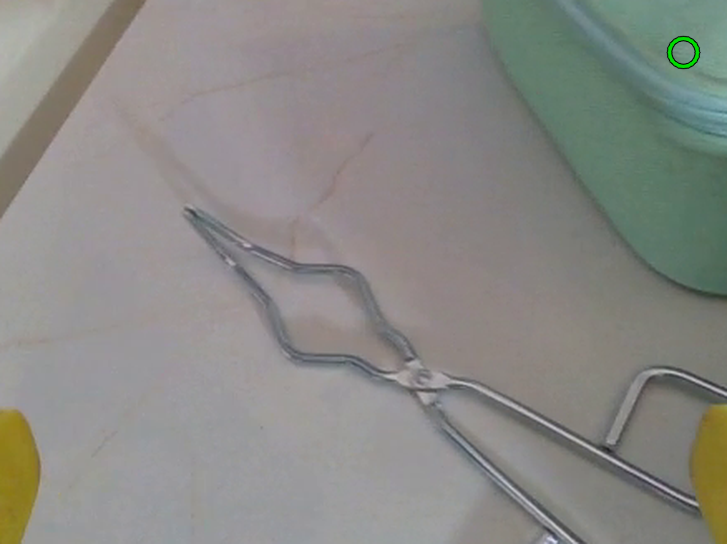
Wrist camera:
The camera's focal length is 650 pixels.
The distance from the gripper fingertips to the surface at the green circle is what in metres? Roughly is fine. Around 0.15m.
